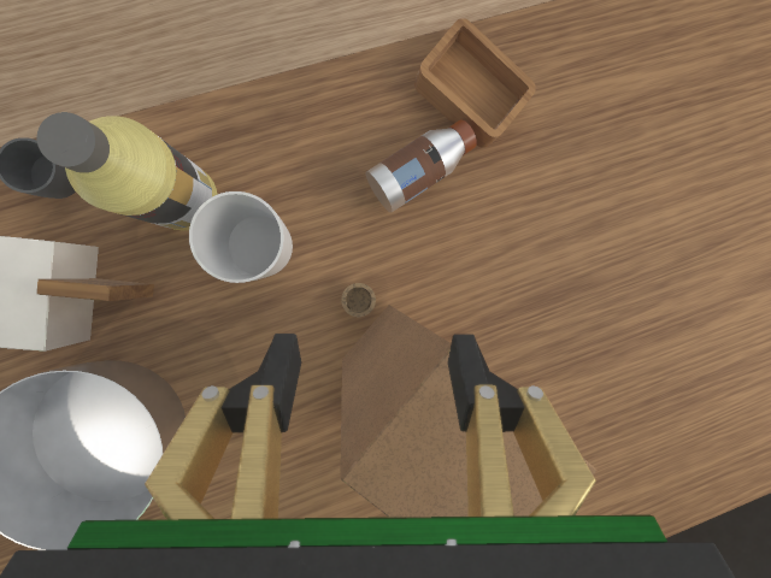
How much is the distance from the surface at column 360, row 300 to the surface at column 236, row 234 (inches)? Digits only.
5.4

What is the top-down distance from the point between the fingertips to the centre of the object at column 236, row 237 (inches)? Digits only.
4.3

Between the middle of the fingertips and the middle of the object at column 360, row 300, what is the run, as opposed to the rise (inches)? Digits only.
0.2

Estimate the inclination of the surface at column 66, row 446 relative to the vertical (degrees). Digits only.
90

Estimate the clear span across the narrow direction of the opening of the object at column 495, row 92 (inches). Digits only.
2.2

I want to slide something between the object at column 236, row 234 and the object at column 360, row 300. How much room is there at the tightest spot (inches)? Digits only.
2.4

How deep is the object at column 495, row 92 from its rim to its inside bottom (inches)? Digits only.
0.9

